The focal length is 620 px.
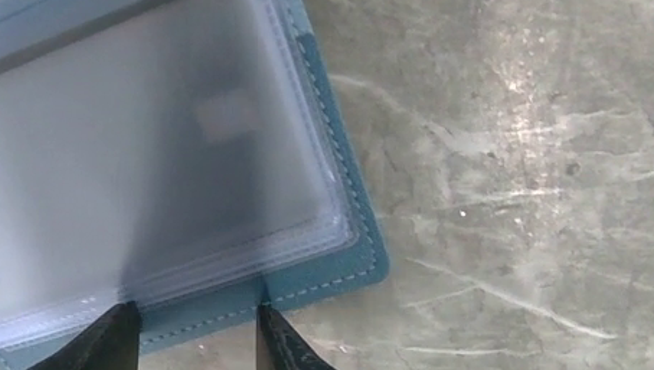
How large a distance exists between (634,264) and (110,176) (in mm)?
120

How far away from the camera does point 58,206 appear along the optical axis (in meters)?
0.123

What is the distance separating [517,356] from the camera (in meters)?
0.162

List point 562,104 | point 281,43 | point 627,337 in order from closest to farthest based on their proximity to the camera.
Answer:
point 281,43 < point 562,104 < point 627,337

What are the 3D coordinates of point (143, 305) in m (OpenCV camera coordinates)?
(-0.042, 0.027, 0.136)

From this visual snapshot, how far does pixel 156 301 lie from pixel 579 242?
0.320 ft

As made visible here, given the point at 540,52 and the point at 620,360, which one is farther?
the point at 620,360

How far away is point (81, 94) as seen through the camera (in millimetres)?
116

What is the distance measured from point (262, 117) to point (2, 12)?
0.054 meters

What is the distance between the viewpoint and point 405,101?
13.8cm

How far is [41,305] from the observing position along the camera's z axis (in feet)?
0.429

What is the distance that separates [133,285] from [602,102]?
107mm

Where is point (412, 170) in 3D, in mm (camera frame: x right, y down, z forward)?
(18, -3, 144)

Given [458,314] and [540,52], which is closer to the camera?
[540,52]

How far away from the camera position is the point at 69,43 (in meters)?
0.113

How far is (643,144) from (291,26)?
0.080m

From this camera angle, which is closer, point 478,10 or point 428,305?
point 478,10

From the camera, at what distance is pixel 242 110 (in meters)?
0.121

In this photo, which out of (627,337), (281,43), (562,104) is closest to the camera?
(281,43)

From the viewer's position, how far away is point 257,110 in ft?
0.398

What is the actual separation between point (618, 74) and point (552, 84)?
1.3 cm

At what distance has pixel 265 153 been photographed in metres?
0.124

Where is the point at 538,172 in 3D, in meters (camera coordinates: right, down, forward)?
(0.045, -0.002, 0.146)
